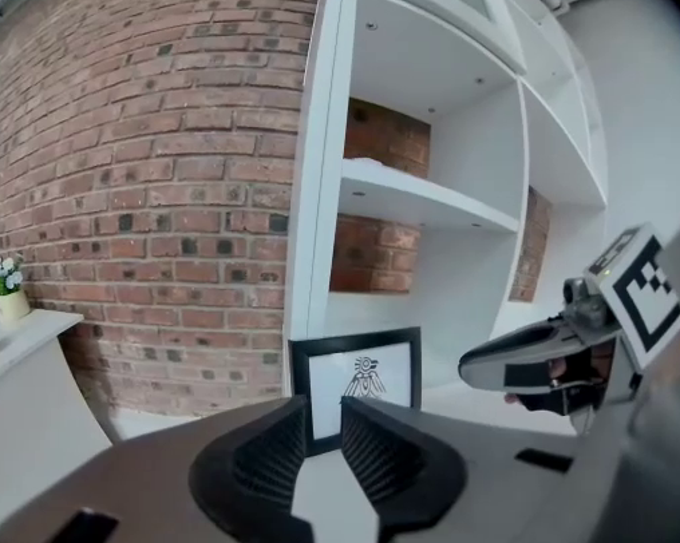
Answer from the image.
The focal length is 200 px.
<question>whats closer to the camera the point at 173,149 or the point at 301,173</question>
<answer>point at 301,173</answer>
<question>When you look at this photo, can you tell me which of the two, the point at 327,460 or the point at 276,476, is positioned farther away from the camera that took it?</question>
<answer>point at 327,460</answer>
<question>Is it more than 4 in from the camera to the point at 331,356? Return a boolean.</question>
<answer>true</answer>
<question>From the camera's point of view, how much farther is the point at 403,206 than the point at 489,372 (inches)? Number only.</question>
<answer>4.7</answer>
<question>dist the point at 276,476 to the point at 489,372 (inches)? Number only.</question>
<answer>6.5</answer>
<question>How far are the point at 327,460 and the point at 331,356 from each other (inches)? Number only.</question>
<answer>4.1</answer>
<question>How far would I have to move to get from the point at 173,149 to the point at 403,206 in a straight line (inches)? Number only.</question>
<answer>19.6</answer>
